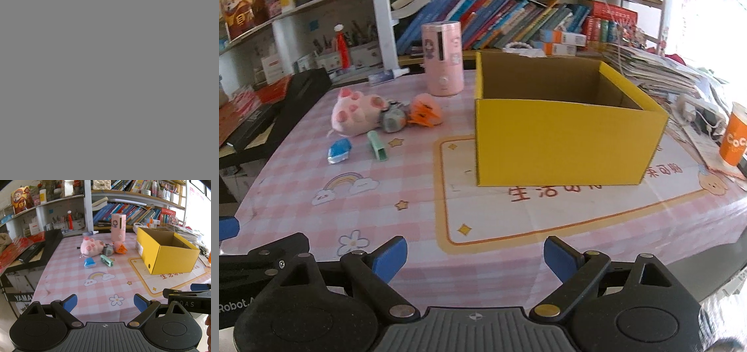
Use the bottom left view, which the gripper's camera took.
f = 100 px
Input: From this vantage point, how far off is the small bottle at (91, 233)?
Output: 639 millimetres
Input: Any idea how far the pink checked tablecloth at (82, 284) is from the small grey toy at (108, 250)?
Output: 189 millimetres
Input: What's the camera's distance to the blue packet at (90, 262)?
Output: 362 millimetres
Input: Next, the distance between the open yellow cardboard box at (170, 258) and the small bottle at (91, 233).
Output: 524 millimetres
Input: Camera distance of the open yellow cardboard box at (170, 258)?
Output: 288 millimetres
